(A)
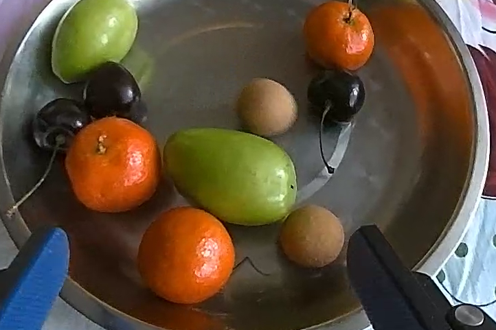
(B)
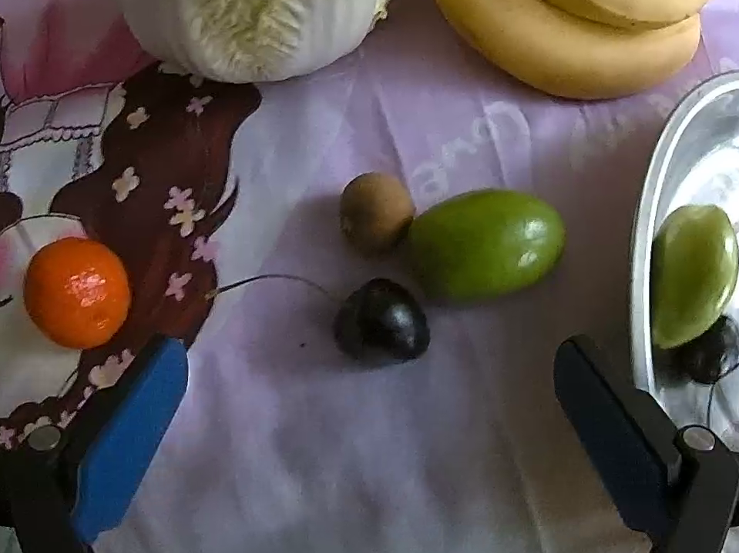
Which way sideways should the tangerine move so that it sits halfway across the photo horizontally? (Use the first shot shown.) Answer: left
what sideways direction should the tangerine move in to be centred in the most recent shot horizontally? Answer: right
